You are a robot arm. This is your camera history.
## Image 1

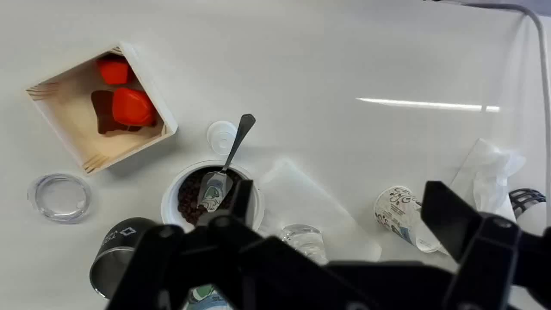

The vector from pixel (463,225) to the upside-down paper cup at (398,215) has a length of 18 inches.
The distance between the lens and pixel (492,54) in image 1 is 23 inches.
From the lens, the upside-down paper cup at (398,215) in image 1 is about 22 inches away.
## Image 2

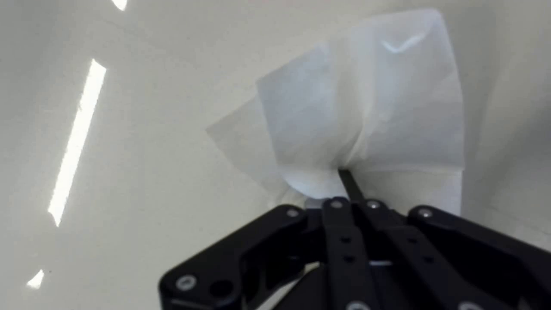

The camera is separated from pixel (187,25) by 6 inches.
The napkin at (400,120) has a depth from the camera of 6 inches.
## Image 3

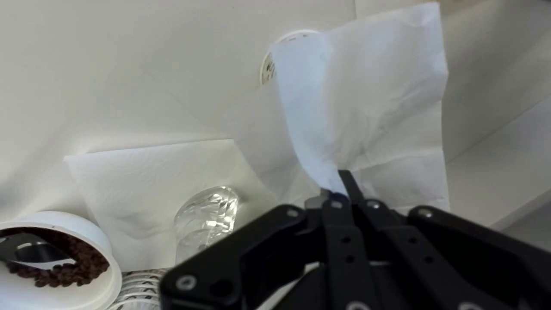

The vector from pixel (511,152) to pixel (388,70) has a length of 15 inches.
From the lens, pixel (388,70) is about 6 inches away.
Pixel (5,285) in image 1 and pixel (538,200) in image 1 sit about 40 inches from each other.
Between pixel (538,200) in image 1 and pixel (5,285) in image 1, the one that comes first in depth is pixel (5,285) in image 1.
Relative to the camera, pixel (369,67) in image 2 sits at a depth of 6 inches.
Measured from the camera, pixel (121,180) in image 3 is 14 inches away.
